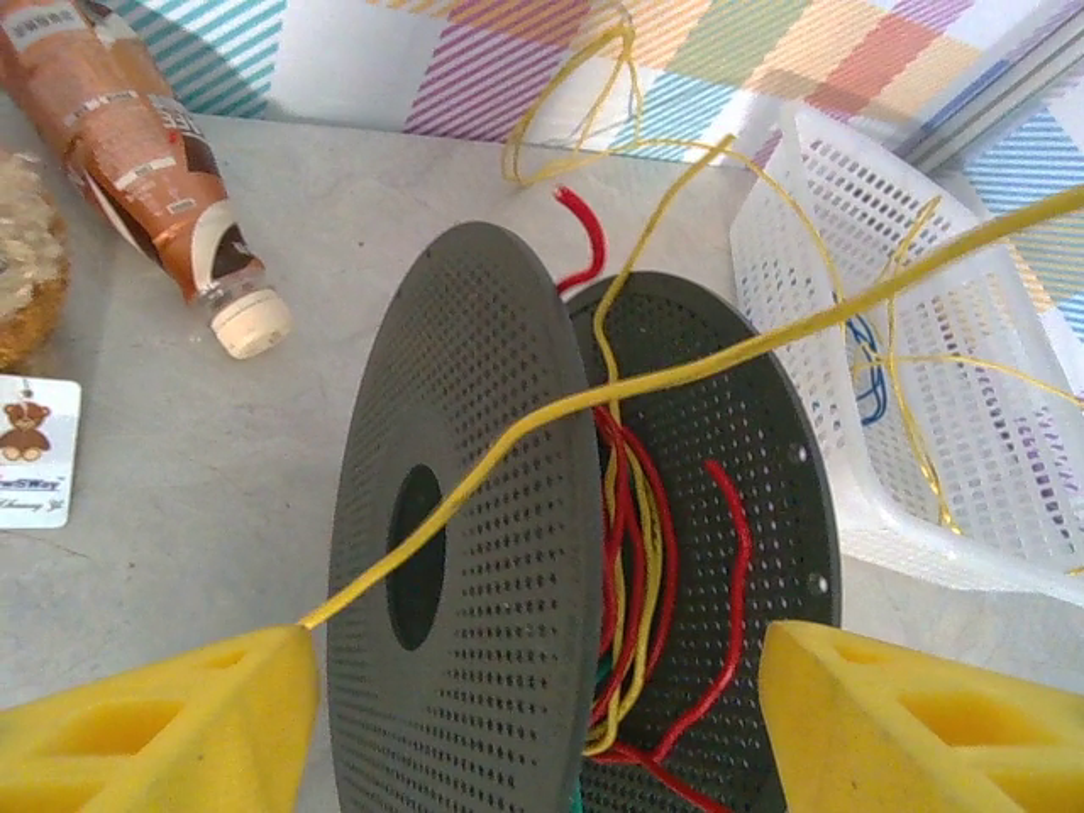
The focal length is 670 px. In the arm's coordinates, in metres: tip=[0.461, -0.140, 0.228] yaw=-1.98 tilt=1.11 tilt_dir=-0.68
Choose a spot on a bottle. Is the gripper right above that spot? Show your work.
Bottle: at (161, 161)
Spot straight below the gripper: (273, 775)
Offset right in the image ~ -0.100 m
Offset up in the image ~ 0.218 m
Image right, in the arm's axes = (cos(yaw), sin(yaw)) = (cos(-1.98), sin(-1.98)) = (-0.398, -0.917)
Image up, in the arm's axes = (-sin(yaw), cos(yaw)) = (0.917, -0.398)
Move = offset right * image right + offset up * image up = -0.100 * (-0.398, -0.917) + 0.218 * (0.917, -0.398) = (0.240, 0.005) m
New position = tip + move = (0.461, -0.140) + (0.240, 0.005) = (0.701, -0.135) m
Length of the move = sqrt(0.240**2 + 0.005**2) = 0.240 m
Lined up (within 0.02 m)? 0.240 >= 0.02, so no
